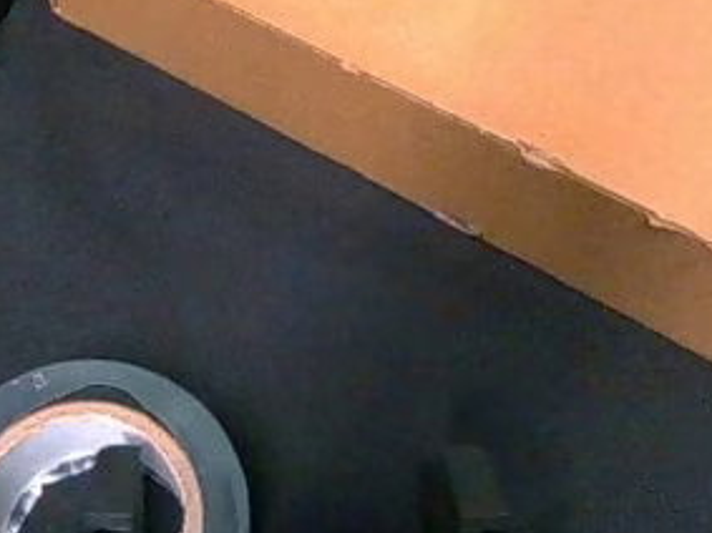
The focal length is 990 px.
Input: I need the actual distance from pixel <673, 16> to pixel <295, 478>, not the on-screen one.
Options: 0.16m | 0.27m
Output: 0.16m
Input: Distance of pixel <673, 16> from the lens?
Options: 0.27m | 0.13m
Output: 0.27m
Input: Along the viewing direction, how far away is pixel <84, 426>?
Options: 0.13m | 0.19m
Output: 0.19m
Input: how far away is pixel <612, 277> from the camera in this shot
Options: 0.46m | 0.21m
Output: 0.21m
